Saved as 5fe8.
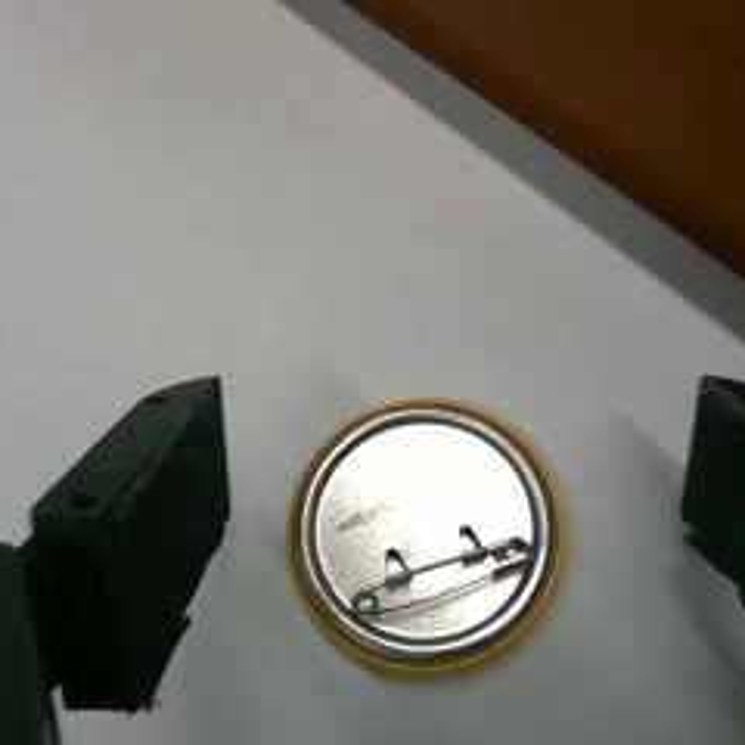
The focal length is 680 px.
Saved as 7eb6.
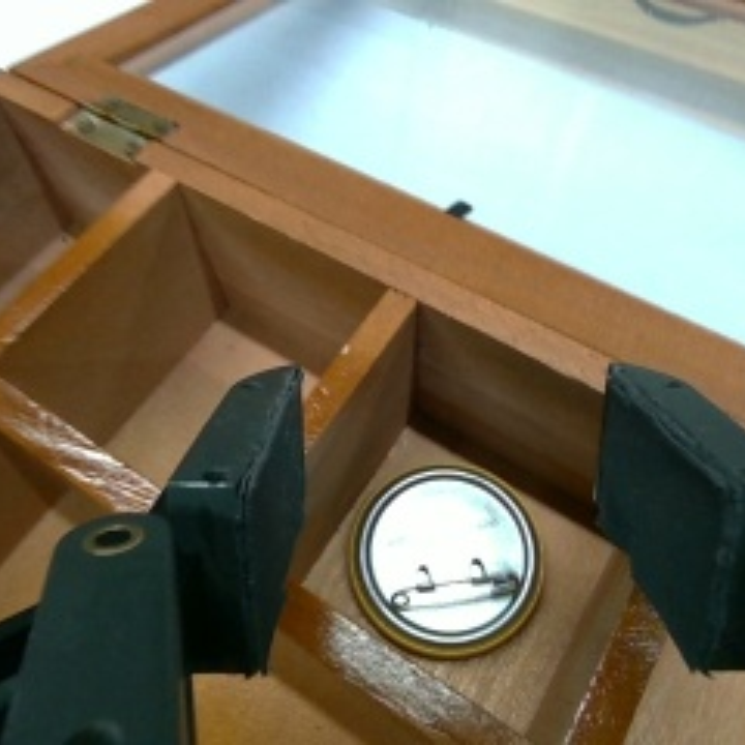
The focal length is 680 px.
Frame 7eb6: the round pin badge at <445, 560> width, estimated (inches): 1.6
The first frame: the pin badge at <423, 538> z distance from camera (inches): 4.2
